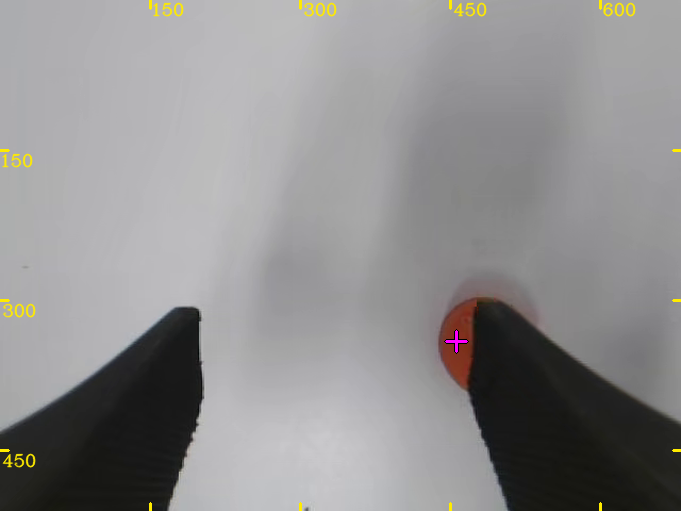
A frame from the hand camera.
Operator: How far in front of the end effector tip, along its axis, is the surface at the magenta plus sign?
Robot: 0.037 meters
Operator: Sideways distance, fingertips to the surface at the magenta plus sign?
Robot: 0.038 meters to the right
